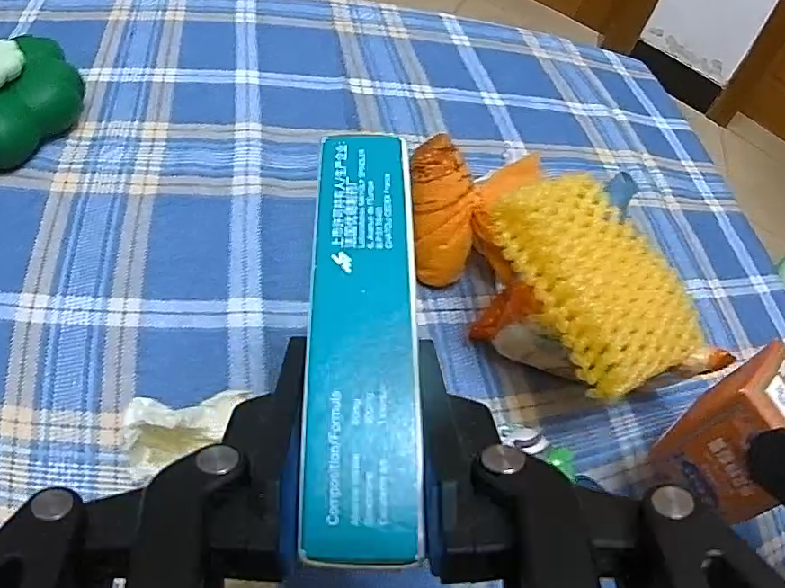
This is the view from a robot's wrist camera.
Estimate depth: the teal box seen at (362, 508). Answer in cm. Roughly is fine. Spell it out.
Seven centimetres
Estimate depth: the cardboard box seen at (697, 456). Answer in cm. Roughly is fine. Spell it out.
Fifteen centimetres
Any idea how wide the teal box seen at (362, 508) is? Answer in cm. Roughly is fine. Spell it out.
Two centimetres
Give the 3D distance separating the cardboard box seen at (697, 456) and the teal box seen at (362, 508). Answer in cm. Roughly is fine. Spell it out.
Fourteen centimetres
